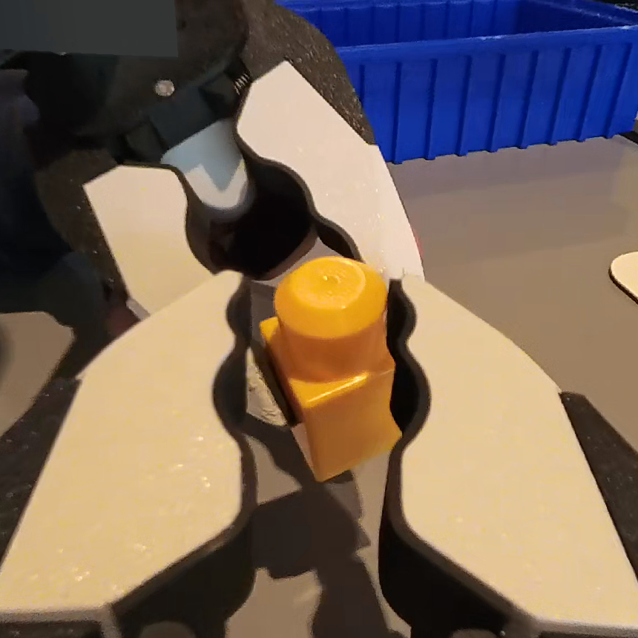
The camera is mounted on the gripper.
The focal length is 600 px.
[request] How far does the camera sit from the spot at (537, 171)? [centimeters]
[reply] 52.1 cm
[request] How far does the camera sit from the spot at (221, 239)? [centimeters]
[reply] 21.8 cm
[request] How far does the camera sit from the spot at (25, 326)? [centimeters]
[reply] 33.9 cm
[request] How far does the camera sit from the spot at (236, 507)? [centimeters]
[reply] 7.4 cm
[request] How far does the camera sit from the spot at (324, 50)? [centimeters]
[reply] 17.9 cm
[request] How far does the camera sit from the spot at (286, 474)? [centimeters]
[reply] 25.3 cm
